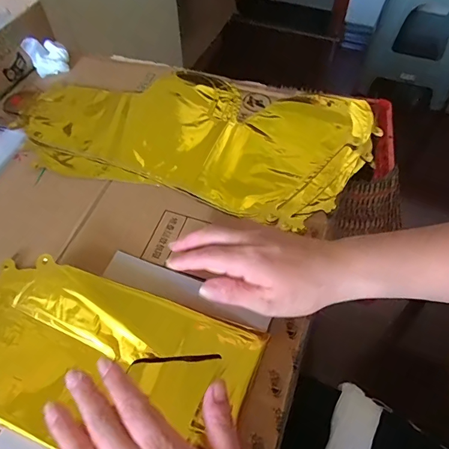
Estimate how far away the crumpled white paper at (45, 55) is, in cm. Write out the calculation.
Edge pixels: (23, 50), (67, 50)
True size ≈ 6.2 cm
Size in pixels = 67 − 23 = 44 px
Focal length ≈ 400 px
Depth = focal length × true size / size in pixels = 400 × 6.2 / 44 = 56.4 cm
